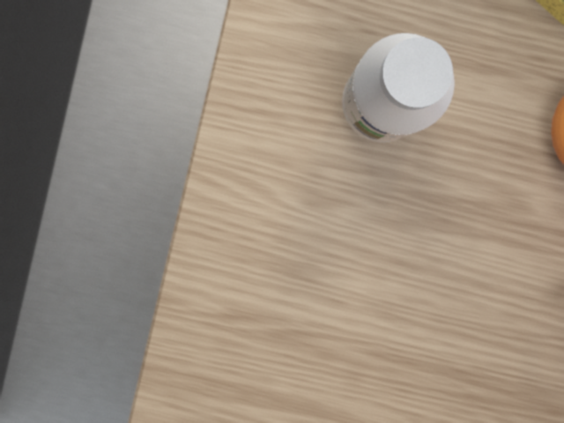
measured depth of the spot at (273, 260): 18.2 inches
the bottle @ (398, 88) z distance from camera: 13.4 inches
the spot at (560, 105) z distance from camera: 16.9 inches
